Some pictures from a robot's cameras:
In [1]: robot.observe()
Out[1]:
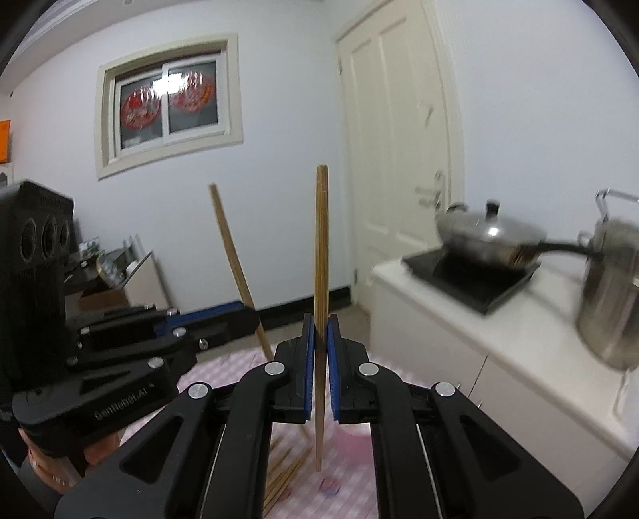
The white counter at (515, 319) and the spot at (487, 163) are 0.581 m apart.
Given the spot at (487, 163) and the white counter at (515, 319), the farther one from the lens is the spot at (487, 163).
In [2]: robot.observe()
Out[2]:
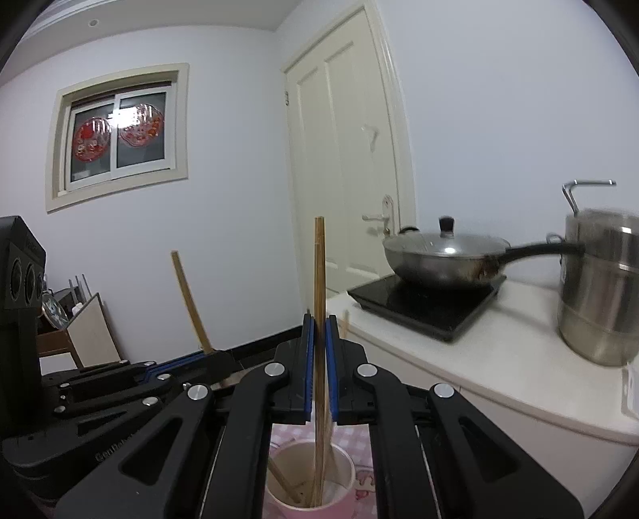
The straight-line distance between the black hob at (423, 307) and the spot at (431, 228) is 0.462 m.
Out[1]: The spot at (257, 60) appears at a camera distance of 1.192 m.
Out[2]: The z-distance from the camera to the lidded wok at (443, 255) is 0.410 m.
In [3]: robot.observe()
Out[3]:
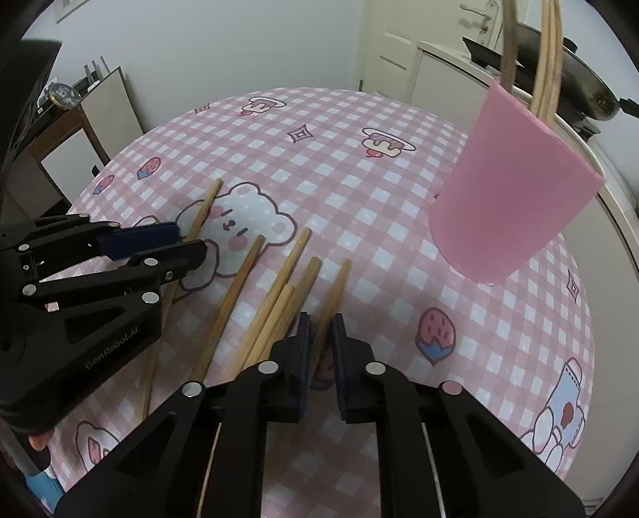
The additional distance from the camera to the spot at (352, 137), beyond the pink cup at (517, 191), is 0.125 m.
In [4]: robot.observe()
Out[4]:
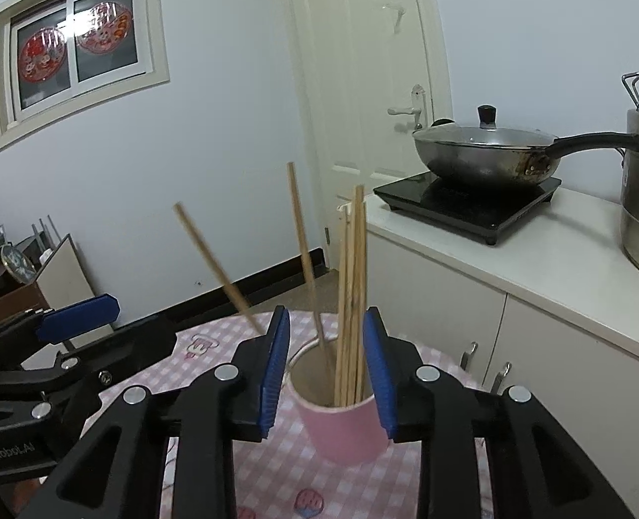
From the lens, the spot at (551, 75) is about 0.480 m away.
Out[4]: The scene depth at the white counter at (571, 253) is 0.350 m.
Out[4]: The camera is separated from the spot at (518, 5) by 0.443 m.
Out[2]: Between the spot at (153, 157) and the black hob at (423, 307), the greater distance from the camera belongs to the spot at (153, 157).
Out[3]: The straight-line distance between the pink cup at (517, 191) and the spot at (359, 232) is 0.097 m.
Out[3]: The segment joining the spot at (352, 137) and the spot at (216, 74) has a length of 1.342 m.
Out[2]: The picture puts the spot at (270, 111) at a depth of 1.480 m.
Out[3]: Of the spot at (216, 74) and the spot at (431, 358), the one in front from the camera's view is the spot at (431, 358).
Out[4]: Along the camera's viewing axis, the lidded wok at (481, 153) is 0.416 m out.
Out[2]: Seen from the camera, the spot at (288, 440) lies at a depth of 0.284 m.
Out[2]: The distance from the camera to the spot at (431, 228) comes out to 0.812 m.
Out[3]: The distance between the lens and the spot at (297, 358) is 0.086 m.
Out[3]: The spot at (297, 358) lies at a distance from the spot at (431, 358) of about 0.076 m.
